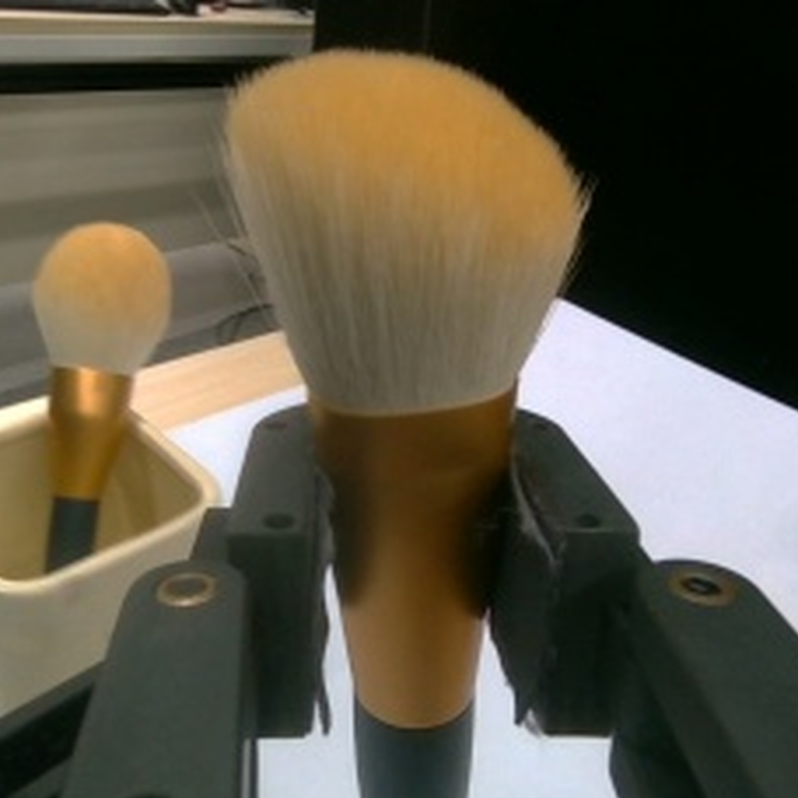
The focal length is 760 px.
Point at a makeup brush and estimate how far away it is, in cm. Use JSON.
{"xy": [99, 292], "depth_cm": 25.2}
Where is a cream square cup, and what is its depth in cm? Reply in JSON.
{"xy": [22, 621], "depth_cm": 21.3}
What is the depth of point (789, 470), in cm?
51.0
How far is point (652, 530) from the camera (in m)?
0.440
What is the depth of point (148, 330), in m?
0.266
